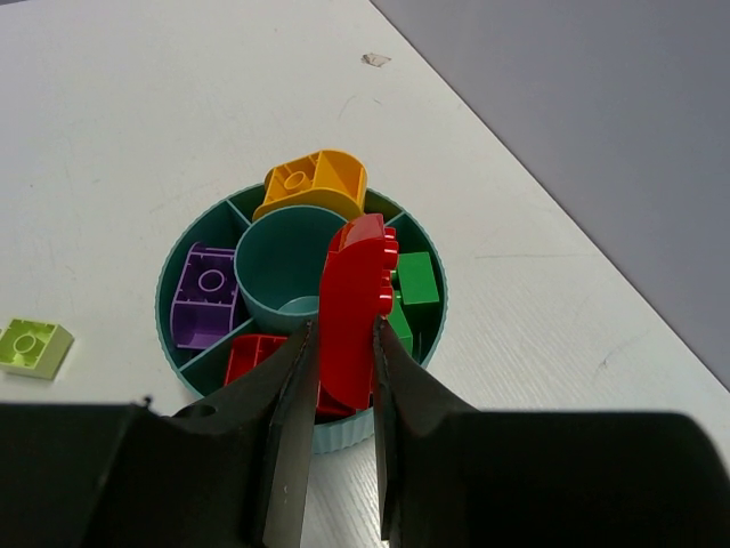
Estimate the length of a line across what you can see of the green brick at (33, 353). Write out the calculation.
Real span ≈ 3.5 cm
Opposite edges: (30, 376), (39, 322)
Span in the image = √((39 - 30)² + (376 - 322)²) = 55 px
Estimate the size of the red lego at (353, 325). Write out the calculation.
Real span ≈ 6.4 cm
Opposite edges: (345, 405), (364, 216)
Span in the image = √((364 - 345)² + (405 - 216)²) = 190 px
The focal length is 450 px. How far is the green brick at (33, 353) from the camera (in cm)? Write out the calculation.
Distance from the camera = focal length × real span / span in the image = 450 × 3.5 / 55 = 28.6 cm
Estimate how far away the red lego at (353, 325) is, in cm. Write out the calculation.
Distance from the camera = focal length × real span / span in the image = 450 × 6.4 / 190 = 15.2 cm
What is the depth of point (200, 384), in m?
0.211
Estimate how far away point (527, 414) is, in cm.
3.5
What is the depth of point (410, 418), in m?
0.071
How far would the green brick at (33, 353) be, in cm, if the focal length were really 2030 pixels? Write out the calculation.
Distance from the camera = focal length × real span / span in the image = 2030 × 3.5 / 55 = 129.2 cm
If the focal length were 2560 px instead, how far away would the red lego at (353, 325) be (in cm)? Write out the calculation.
Distance from the camera = focal length × real span / span in the image = 2560 × 6.4 / 190 = 86.2 cm
